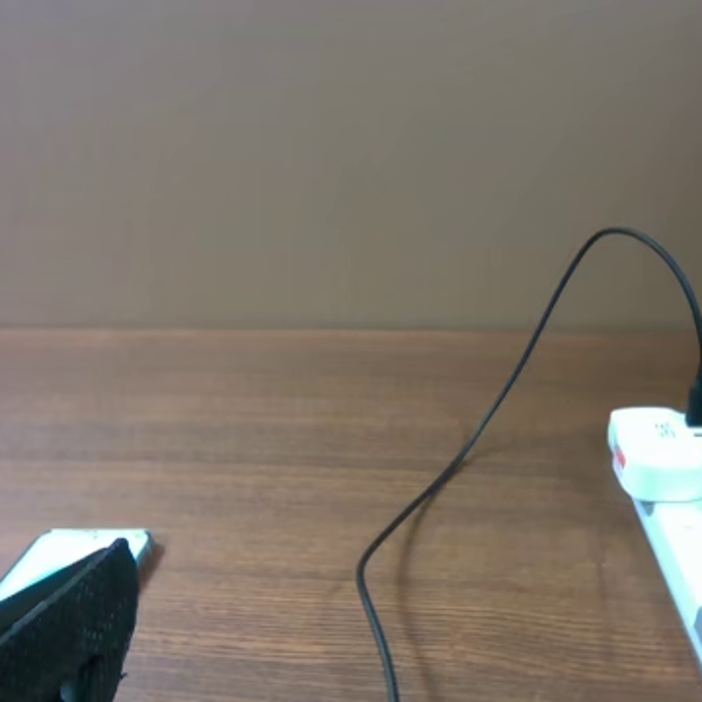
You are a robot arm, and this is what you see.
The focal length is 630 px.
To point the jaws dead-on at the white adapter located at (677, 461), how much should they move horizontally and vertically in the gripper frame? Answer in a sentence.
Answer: The sideways and vertical offset from the gripper's axis to the white adapter located at (677, 461) is 126 millimetres to the right and 124 millimetres down.
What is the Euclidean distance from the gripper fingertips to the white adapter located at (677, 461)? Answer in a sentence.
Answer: The straight-line distance between the gripper tips and the white adapter located at (677, 461) is 277 millimetres.
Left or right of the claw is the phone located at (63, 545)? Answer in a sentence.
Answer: To bring the tool in line with the phone located at (63, 545), nudge it left.
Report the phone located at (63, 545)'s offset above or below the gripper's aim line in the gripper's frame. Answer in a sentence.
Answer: The TCP, moving up or down in the gripper frame to center on the phone located at (63, 545), needs to go 177 millimetres down.
